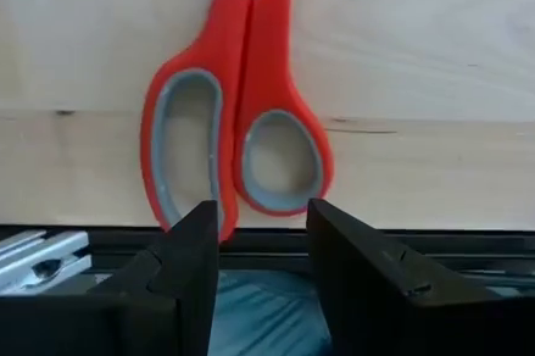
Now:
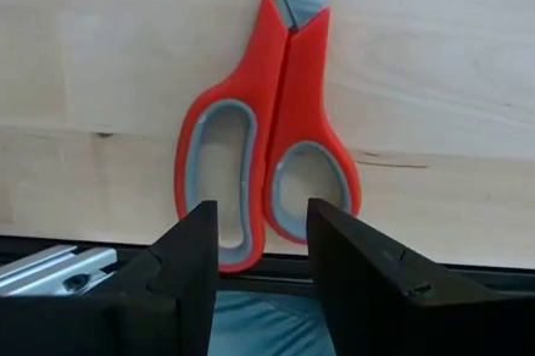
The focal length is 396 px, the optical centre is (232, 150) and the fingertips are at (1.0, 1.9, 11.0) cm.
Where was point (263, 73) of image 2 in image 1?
[226, 40]
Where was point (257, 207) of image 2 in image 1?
[228, 182]
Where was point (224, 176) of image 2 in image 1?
[192, 150]
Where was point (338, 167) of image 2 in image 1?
[309, 137]
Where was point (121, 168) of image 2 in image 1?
[84, 148]
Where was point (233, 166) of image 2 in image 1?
[200, 139]
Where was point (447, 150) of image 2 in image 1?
[416, 114]
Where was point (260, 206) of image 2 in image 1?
[231, 181]
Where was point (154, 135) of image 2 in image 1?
[116, 111]
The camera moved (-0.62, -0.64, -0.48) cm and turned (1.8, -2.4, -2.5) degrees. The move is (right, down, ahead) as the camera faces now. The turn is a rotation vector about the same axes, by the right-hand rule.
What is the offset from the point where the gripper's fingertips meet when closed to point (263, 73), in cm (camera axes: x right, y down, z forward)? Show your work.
In image 1: (226, 40)
Lens distortion: small
Corrected for the turn = (226, 40) rotated by (-1.8, 2.4, 2.5) degrees = (247, 53)
Shift in y = 53 - 73 = -20 px
Pixels from centre = 53 - 150 = -97 px
Depth = (focal length × move down - pixels from centre × move ahead) / shift = (396 × (-0.64) - (-97) × (-0.48)) / (-20) = (-253.44 - 46.56) / (-20) = -300 / (-20) = 15.0 cm
Right of the camera = (x - centre x) × depth / focal length = (263 - 232) × 15.0 / 396 = 1.2 cm
Down from the camera = (y - centre y) × depth / focal length = (73 - 150) × 15.0 / 396 = -2.9 cm
Offset = (right, down, depth) - fingertips = (1.2, -2.9, 15.0) - (1.0, 1.9, 11.0) = (0.2, -4.8, 4.0) cm
Between the fingers? no
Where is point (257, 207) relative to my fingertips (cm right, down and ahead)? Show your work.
In image 1: (228, 182)
Lens distortion: small
Corrected for the turn = (228, 182) rotated by (-1.8, 2.4, 2.5) degrees = (243, 195)
Shift in x = 243 - 257 = -14 px
Pixels from centre = 243 - 232 = 11 px
Depth = (focal length × move right - pixels from centre × move ahead) / shift = (396 × (-0.62) - 11 × (-0.48)) / (-14) = (-245.52 - (-5.28)) / (-14) = -240.24 / (-14) = 17.2 cm
Right of the camera = (x - centre x) × depth / focal length = (257 - 232) × 17.2 / 396 = 1.1 cm
Down from the camera = (y - centre y) × depth / focal length = (207 - 150) × 17.2 / 396 = 2.5 cm
Offset = (right, down, depth) - fingertips = (1.1, 2.5, 17.2) - (1.0, 1.9, 11.0) = (0.1, 0.6, 6.2) cm
Between the fingers? no
